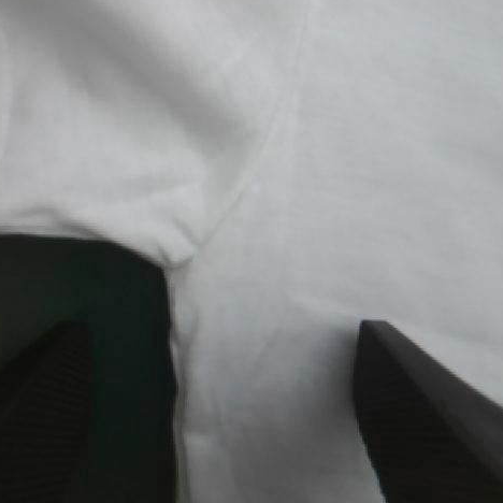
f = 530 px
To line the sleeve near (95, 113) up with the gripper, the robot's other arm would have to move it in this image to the right.
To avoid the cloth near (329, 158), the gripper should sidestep left.
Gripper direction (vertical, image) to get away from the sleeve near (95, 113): down.
